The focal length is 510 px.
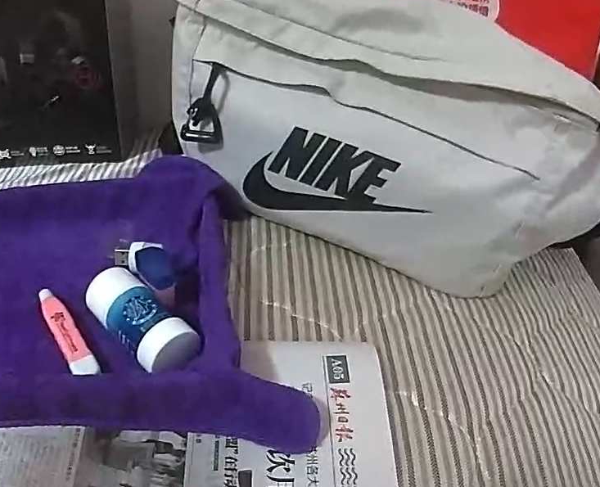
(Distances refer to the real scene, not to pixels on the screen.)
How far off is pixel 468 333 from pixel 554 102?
18.0cm

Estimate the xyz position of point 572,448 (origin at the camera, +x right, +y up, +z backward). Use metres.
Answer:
(0.195, -0.121, -0.291)

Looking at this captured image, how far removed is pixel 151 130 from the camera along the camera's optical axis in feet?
1.84

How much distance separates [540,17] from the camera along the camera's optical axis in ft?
1.37

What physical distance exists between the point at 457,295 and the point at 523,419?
0.12m

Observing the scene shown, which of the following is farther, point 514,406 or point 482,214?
point 482,214

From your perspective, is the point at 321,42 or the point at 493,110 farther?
the point at 321,42

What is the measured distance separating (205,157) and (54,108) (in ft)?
0.57

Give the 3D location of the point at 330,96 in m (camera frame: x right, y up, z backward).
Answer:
(0.026, 0.109, -0.363)

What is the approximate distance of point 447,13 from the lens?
35.6 centimetres

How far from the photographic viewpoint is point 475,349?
0.35m

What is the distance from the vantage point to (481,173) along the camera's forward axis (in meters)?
0.34

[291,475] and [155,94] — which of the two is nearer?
[291,475]

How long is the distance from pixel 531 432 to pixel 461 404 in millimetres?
55

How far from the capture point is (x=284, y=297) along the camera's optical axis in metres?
0.36

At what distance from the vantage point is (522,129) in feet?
1.06

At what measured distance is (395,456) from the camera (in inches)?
10.49
